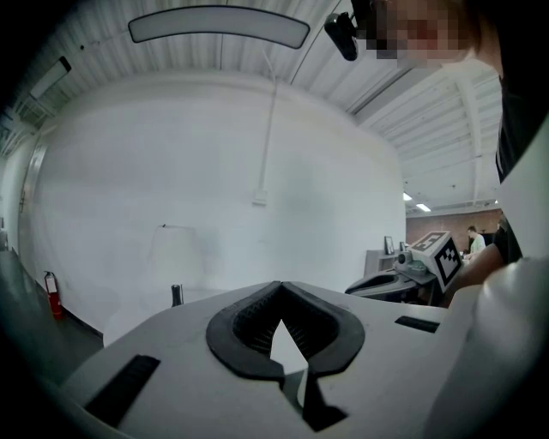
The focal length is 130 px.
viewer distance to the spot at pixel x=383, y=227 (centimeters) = 116
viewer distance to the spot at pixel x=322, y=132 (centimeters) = 100
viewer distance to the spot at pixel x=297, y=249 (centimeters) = 85
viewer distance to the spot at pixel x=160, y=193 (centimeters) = 62
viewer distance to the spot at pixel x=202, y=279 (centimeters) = 66
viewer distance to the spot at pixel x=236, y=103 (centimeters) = 79
